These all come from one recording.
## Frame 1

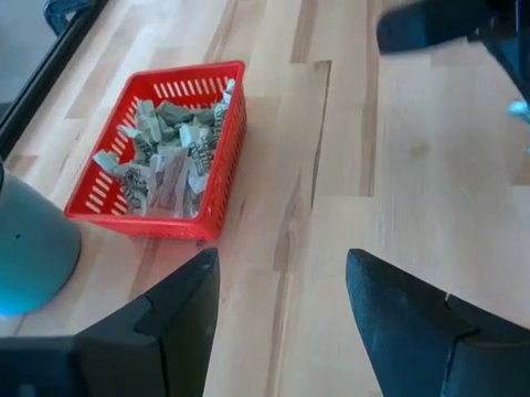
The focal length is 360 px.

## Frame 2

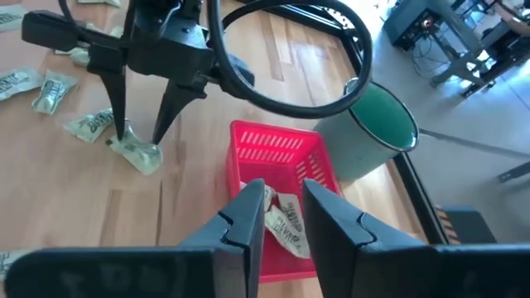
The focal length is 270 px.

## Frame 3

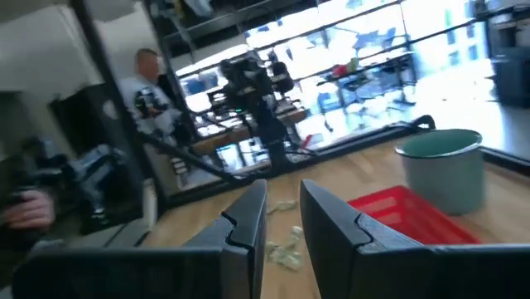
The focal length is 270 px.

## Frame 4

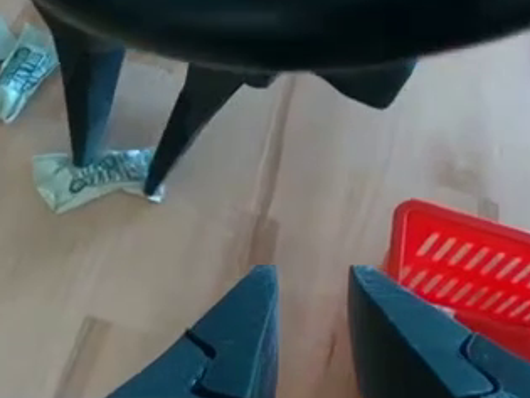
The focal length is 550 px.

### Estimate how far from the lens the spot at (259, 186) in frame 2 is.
0.098 metres

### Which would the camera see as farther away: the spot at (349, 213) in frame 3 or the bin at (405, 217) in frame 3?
The bin at (405, 217) in frame 3

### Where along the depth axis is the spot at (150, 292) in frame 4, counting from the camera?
0.224 metres

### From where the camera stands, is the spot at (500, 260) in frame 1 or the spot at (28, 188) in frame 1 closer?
The spot at (500, 260) in frame 1

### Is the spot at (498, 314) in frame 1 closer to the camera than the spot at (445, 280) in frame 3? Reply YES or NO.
NO

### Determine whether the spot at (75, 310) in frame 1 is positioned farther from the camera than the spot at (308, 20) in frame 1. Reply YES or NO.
NO

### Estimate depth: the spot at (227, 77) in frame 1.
0.304 metres

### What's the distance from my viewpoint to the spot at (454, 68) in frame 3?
3.809 metres

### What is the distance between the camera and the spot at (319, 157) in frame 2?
0.309 metres

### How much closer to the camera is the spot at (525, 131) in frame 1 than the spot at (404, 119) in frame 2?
0.087 metres

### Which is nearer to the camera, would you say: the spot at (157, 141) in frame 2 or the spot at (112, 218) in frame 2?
The spot at (112, 218) in frame 2

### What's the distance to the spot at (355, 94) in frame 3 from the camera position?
4.127 metres

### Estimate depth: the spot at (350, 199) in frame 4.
0.264 metres

